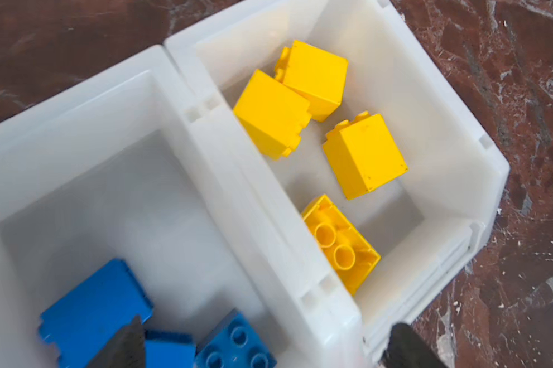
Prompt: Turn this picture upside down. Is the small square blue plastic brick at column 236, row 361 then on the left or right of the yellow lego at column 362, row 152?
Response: Right

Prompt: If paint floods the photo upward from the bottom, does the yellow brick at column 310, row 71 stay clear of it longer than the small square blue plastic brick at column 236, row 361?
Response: Yes

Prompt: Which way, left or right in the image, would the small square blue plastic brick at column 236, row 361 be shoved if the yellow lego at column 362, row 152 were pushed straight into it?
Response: Left

